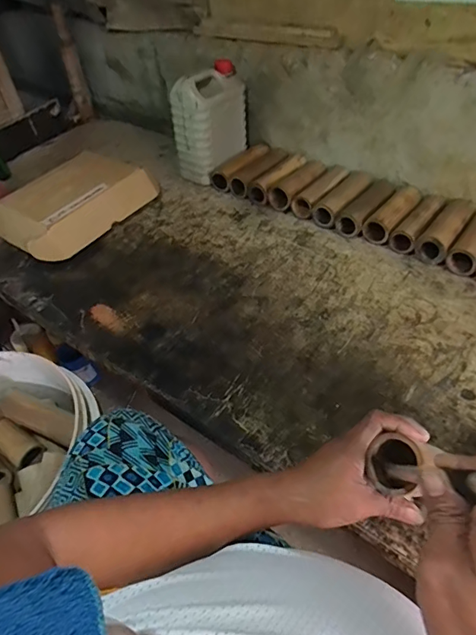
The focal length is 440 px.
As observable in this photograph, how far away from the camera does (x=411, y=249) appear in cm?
84.4

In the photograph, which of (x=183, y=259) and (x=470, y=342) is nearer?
(x=470, y=342)

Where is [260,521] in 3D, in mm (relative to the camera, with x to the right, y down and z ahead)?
(20, 187, 404)

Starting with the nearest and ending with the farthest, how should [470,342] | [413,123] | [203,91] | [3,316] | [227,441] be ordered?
[227,441]
[470,342]
[413,123]
[203,91]
[3,316]

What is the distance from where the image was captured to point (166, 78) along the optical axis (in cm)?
121.7

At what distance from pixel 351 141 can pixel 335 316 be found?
0.466 meters

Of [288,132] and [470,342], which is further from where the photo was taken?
[288,132]

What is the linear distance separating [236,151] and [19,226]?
1.771 feet

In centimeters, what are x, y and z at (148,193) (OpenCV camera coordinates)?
(-20.2, -27.9, 98.9)

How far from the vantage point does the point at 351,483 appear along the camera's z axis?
407mm

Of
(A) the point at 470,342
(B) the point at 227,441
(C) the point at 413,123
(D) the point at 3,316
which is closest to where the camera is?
(B) the point at 227,441

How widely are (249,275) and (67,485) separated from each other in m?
0.476

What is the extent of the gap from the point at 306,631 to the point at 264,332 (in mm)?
486

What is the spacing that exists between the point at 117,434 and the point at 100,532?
0.704 ft

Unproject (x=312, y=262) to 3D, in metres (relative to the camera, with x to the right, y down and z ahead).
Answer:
(0.145, -0.107, 0.859)

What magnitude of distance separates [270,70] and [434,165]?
1.387 ft

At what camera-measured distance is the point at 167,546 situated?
0.382 meters

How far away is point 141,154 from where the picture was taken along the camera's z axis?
4.004 ft

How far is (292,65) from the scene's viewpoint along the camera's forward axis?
3.209 feet

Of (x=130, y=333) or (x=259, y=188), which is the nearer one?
(x=130, y=333)

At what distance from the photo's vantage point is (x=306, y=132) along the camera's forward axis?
3.409ft

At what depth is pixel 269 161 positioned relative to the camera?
3.514ft

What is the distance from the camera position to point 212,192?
1.063 meters
